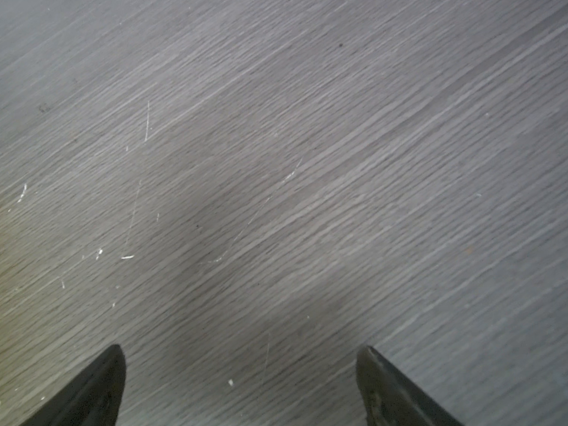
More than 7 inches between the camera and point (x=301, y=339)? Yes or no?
No
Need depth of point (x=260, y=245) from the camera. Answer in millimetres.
Relative to the camera, point (x=260, y=245) sits at a depth of 126 millimetres.
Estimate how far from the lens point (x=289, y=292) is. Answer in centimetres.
Relative to the camera, point (x=289, y=292) sits at a depth of 12.0 centimetres.
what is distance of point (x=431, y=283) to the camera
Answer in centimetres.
The camera sees point (x=431, y=283) at a depth of 12.0 centimetres.
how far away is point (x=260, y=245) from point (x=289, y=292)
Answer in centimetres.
Going straight from point (x=289, y=292) to point (x=260, y=245) covers 2.5 centimetres.
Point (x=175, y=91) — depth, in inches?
From the viewpoint of this photo, point (x=175, y=91) is 6.0 inches away.
